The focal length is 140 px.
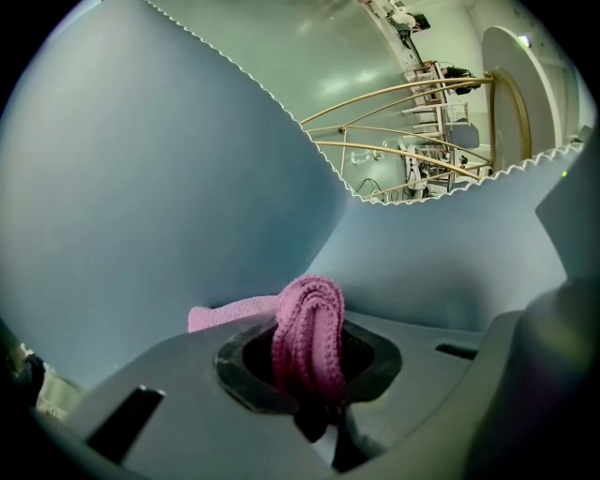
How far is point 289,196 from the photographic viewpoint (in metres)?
0.105

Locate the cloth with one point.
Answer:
[306,318]

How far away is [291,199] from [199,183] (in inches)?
2.53

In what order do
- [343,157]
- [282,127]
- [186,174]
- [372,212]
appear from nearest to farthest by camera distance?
[186,174] < [282,127] < [372,212] < [343,157]

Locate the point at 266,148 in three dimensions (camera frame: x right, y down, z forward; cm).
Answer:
(-2.5, -6.4, 8.9)

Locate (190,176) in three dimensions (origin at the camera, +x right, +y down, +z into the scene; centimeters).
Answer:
(-6.6, -3.7, 6.8)

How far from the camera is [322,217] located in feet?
0.408

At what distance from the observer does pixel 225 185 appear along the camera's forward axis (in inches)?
3.16

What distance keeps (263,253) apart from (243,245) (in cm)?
1.7

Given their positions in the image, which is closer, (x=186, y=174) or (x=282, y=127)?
(x=186, y=174)

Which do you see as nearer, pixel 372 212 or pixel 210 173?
pixel 210 173

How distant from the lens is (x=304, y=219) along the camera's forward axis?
0.378ft

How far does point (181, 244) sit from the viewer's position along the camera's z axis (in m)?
0.072

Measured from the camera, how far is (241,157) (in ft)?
0.268

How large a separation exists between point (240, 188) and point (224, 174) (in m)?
0.014

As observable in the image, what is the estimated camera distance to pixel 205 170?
0.236 feet

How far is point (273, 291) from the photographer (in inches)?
4.41

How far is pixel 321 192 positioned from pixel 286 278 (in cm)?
8.0
